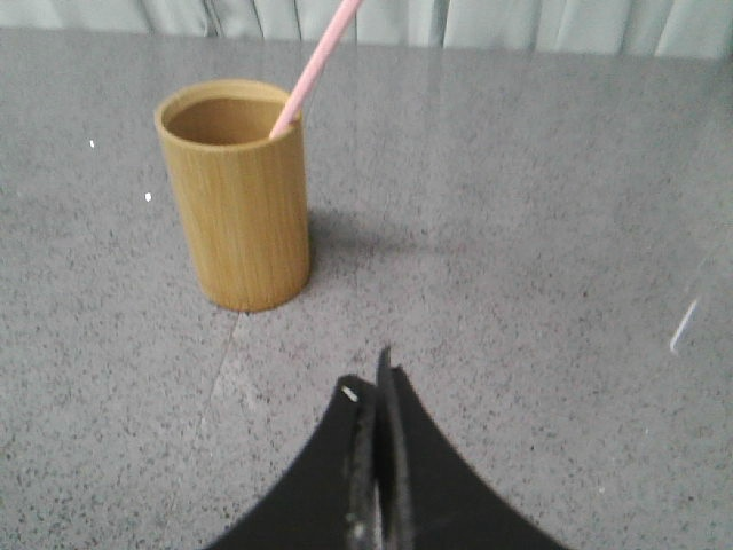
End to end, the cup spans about 148 millimetres.
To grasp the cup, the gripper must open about 77 millimetres.
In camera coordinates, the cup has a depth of 311 millimetres.
